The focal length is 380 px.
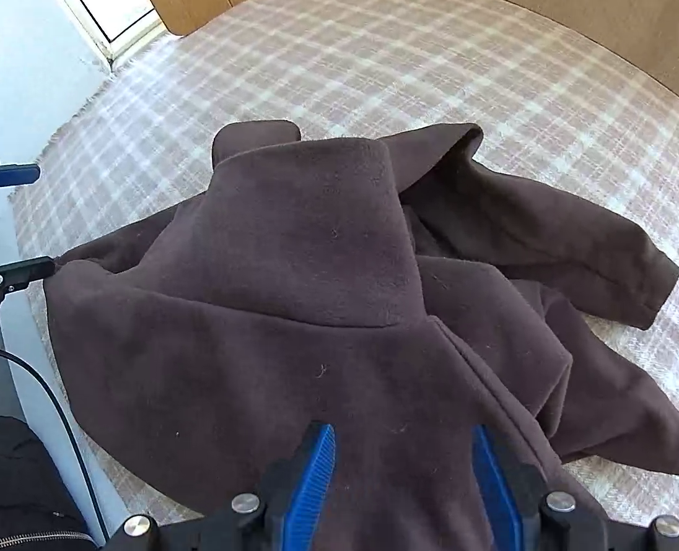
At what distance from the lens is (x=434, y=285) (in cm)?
13.0

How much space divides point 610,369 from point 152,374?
190 millimetres

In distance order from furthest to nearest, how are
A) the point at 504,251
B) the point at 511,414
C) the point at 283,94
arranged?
the point at 283,94, the point at 504,251, the point at 511,414

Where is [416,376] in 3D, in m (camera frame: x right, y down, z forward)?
(0.024, 0.031, 0.113)

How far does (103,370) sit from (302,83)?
248 millimetres

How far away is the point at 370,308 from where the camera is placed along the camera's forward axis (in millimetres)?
120

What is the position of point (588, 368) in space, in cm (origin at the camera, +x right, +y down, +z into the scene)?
(10.6, 3.8, 13.4)

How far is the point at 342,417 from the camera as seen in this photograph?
117 mm

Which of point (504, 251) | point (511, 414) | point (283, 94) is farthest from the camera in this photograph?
point (283, 94)

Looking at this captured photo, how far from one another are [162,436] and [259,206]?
96 millimetres

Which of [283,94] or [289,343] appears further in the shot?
[283,94]

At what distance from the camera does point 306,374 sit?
0.12 meters

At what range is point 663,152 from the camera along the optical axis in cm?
18.9

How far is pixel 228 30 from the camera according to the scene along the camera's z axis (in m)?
0.36

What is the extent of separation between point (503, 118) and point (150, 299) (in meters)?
0.23

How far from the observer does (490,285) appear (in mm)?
125

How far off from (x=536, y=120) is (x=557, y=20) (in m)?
0.15

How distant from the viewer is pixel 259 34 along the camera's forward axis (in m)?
0.33

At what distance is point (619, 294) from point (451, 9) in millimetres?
306

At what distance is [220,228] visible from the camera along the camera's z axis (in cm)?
13.8

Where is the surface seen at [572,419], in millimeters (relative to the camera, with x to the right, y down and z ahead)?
(96, 59, 128)

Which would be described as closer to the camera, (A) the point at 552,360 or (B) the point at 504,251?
(A) the point at 552,360

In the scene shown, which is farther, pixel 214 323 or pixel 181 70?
pixel 181 70
